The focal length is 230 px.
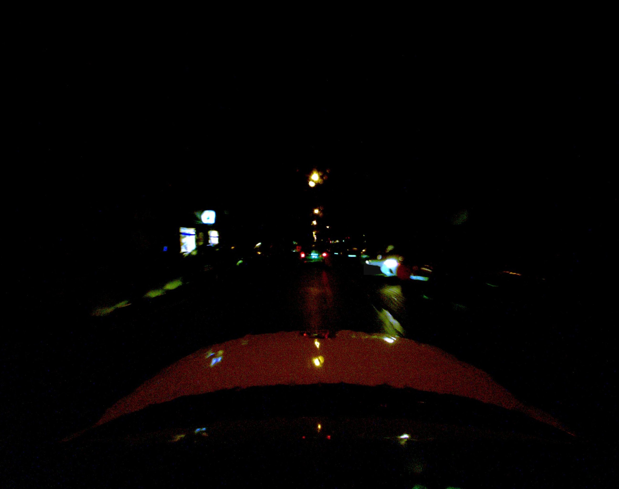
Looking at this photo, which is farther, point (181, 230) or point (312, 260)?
point (312, 260)

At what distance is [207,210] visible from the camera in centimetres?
1753

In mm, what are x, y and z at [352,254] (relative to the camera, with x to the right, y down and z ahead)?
(2589, 729, 15351)

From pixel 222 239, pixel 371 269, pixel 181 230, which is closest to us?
pixel 371 269

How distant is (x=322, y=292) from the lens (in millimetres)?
7659

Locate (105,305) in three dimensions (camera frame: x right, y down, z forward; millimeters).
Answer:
(-4307, 1281, 4779)

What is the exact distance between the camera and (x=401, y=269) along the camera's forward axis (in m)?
7.32

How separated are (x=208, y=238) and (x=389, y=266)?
45.4 feet

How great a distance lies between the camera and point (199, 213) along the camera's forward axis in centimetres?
1636

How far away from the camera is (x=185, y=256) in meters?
7.76

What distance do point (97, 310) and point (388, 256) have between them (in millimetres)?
8940

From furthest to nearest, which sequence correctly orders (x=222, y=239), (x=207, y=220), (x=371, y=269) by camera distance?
(x=222, y=239) > (x=207, y=220) > (x=371, y=269)

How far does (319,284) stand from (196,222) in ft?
35.9

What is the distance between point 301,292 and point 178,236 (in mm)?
9690

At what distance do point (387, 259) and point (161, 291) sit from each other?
25.5 feet

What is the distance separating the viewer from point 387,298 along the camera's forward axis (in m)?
6.57

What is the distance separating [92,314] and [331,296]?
5422mm

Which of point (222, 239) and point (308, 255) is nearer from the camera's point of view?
point (308, 255)

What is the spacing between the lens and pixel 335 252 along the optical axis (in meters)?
23.1

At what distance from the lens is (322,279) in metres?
10.6

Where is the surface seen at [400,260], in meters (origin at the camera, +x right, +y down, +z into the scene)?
(2.82, 0.55, 7.51)

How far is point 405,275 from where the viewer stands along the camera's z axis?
23.5ft
